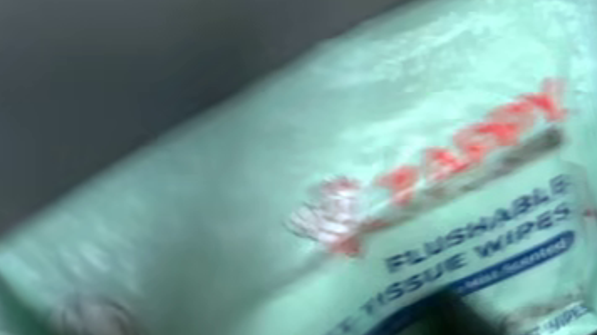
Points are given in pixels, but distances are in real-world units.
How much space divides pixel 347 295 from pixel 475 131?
35 mm

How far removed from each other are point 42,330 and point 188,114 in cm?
5.7

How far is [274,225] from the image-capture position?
88 millimetres

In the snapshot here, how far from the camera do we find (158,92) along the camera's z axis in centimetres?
11.7

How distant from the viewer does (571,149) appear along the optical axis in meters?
0.10

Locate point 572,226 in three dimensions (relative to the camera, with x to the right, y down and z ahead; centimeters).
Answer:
(4.9, 1.0, 10.1)

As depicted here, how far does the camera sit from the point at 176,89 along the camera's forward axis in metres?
0.12

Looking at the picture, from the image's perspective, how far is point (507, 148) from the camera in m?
0.10

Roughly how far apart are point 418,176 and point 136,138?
2.45 inches

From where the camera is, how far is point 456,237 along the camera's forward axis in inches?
3.72

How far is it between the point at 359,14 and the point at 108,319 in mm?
87

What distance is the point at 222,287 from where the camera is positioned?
0.285 feet

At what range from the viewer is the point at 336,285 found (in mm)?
90

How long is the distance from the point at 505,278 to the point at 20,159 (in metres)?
0.10

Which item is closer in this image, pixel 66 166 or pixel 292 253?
pixel 292 253

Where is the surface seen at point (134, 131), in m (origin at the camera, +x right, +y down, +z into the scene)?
(-0.036, -0.008, 0.118)

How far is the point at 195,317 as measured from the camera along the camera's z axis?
86 mm

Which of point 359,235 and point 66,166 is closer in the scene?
point 359,235

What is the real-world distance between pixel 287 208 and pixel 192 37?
0.05 metres

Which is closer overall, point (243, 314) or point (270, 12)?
point (243, 314)

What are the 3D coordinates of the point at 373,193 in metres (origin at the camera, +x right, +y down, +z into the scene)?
(0.012, 0.004, 0.091)
